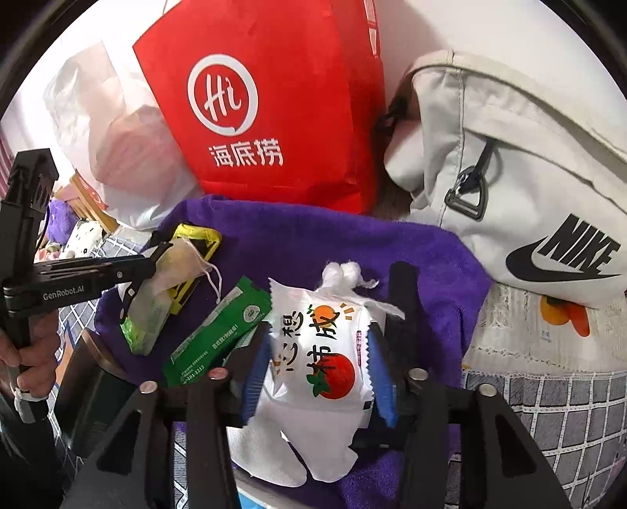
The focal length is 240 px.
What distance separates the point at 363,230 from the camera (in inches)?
7.95

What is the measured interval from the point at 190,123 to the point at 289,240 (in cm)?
17.0

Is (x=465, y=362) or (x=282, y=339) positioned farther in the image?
(x=465, y=362)

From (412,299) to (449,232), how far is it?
0.063 m

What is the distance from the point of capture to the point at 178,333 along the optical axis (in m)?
0.196

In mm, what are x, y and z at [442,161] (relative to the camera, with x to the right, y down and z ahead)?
(96, -82, 158)

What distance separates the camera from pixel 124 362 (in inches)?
5.98

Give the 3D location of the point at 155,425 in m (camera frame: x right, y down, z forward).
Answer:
(-0.046, 0.045, 0.045)

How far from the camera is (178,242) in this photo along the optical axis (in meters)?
0.218

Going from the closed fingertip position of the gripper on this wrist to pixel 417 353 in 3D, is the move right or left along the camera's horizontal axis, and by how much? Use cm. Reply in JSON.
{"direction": "right", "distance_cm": 6.0}

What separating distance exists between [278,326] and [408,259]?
124mm

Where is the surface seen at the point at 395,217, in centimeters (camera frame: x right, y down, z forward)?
(8.2, -5.2, 24.6)

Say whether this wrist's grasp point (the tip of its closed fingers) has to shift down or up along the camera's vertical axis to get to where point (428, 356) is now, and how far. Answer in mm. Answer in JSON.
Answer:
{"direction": "down", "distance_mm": 19}

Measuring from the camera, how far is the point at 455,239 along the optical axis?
0.540ft

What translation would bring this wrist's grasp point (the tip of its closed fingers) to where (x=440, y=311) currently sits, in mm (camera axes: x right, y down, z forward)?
(80, -7, 16)

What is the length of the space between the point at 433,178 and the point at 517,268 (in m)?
0.103

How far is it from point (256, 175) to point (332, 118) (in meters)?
0.105

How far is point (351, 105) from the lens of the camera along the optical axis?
0.144 meters

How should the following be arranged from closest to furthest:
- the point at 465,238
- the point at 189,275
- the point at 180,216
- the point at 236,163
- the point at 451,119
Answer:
the point at 451,119 < the point at 465,238 < the point at 189,275 < the point at 236,163 < the point at 180,216

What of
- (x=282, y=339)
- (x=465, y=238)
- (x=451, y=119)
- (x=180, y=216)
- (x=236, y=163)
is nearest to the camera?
(x=282, y=339)

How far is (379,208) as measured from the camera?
25.6cm

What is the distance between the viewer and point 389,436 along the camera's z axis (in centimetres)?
10.3

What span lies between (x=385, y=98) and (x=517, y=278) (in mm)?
213

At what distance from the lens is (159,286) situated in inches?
7.12

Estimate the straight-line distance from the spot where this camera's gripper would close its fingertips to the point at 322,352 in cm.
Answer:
3.2

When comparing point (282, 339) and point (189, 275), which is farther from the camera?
point (189, 275)

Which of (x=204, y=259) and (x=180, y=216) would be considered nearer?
(x=204, y=259)
